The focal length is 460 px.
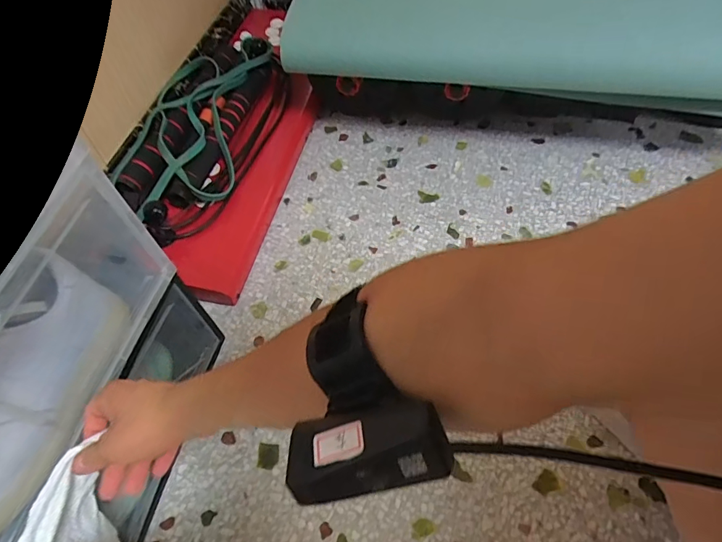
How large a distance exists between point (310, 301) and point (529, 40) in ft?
1.59

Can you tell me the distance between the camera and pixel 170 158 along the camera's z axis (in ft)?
2.47

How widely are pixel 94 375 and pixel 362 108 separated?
74.3 cm

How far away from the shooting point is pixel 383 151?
89.7cm

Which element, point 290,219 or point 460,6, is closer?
point 460,6

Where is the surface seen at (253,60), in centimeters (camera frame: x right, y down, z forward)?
(-21.6, -42.3, 92.6)

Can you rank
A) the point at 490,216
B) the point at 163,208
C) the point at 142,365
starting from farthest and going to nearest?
the point at 490,216 → the point at 163,208 → the point at 142,365

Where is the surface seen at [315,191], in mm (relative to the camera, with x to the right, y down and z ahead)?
(-85, -148, 861)

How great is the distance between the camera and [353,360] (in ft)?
0.71

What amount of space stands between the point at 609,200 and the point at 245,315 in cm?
65.9

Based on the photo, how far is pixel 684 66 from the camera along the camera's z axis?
0.81m

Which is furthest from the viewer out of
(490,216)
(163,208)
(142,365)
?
(490,216)

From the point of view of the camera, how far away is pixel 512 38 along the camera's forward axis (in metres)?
0.63

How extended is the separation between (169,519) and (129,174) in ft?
1.73

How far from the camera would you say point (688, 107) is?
2.309 feet

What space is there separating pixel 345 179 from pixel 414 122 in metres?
0.21

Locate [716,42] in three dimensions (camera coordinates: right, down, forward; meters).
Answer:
(0.591, -0.379, 0.767)

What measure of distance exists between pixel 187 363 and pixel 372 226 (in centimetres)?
37.0

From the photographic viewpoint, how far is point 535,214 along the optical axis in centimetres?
80.7

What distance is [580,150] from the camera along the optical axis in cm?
87.3

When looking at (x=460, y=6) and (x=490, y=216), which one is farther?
(x=490, y=216)

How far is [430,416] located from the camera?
0.20 metres

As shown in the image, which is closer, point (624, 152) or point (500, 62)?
point (500, 62)
